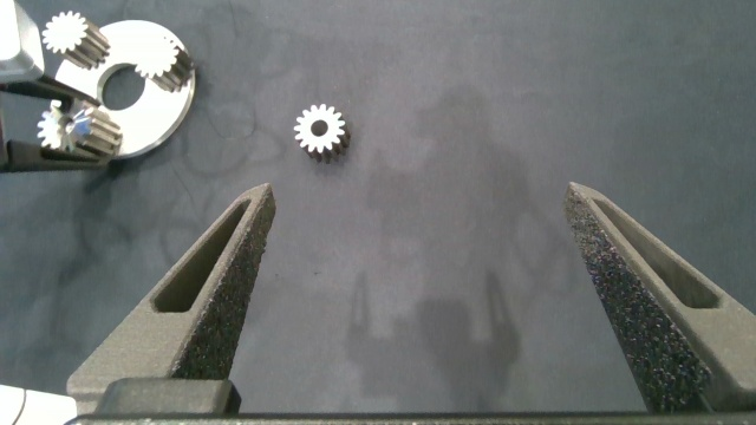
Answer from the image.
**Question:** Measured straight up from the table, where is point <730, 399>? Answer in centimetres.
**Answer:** 23.7 cm

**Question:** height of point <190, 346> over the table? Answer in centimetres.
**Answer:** 24.1 cm

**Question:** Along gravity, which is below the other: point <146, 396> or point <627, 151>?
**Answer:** point <627, 151>

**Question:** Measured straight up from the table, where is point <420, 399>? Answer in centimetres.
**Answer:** 0.0 cm

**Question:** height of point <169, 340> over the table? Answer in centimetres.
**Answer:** 24.2 cm

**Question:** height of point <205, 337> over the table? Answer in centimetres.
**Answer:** 23.5 cm

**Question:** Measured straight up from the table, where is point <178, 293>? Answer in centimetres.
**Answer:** 23.1 cm

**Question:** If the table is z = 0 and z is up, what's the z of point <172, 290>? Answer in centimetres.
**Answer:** 23.3 cm

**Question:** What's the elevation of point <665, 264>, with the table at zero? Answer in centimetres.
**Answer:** 21.5 cm

